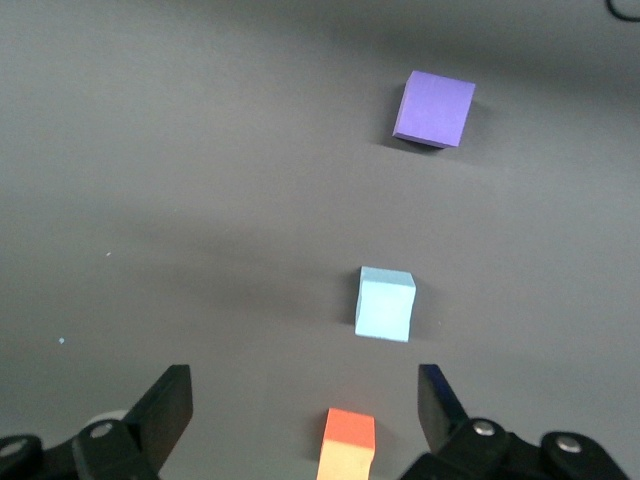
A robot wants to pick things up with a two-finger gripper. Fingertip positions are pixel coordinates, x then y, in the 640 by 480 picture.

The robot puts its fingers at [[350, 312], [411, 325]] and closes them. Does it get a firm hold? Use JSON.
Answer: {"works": true}

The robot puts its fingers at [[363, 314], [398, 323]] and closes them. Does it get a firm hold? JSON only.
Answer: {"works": false, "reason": "too_narrow"}

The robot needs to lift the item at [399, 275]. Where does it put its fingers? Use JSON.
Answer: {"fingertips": [[350, 295], [417, 306]]}

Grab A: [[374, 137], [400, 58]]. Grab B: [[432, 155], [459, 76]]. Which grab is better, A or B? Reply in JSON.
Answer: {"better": "B", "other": "slips"}

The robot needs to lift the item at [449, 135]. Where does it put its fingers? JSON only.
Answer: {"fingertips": [[391, 103], [469, 122]]}

